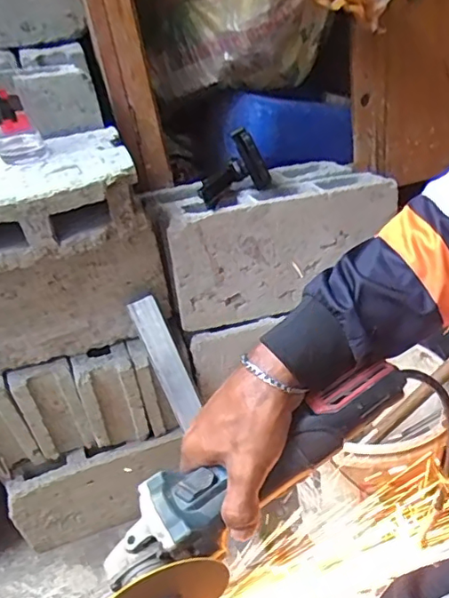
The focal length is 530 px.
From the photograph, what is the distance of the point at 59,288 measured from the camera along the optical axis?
0.889 metres

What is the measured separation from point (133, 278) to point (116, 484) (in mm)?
400

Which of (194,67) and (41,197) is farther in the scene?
(194,67)

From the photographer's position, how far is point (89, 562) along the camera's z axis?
98.9 centimetres

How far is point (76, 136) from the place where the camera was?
90.6 cm

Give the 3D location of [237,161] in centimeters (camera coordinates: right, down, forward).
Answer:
(2.9, -21.3, 94.5)

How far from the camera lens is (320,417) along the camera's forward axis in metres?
0.377

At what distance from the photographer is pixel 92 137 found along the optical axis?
896mm

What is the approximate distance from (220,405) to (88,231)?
0.495 m

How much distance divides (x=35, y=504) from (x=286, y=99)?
2.921 ft

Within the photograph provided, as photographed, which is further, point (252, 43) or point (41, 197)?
point (252, 43)

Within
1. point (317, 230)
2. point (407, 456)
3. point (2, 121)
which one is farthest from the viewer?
point (317, 230)

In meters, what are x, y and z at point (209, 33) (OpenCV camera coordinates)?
(-0.015, -0.445, 1.057)

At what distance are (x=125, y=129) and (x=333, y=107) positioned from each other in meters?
0.418

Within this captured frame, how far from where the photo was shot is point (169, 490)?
1.245ft

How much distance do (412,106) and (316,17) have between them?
0.898 feet

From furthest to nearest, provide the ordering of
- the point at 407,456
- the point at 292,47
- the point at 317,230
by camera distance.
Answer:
the point at 292,47 → the point at 317,230 → the point at 407,456

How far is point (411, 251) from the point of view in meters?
0.363

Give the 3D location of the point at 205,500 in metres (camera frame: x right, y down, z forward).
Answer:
(-0.013, 0.148, 0.370)

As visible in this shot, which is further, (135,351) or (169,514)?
(135,351)

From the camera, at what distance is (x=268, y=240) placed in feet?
2.955

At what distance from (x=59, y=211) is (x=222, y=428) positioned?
0.502 metres

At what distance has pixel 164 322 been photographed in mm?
927
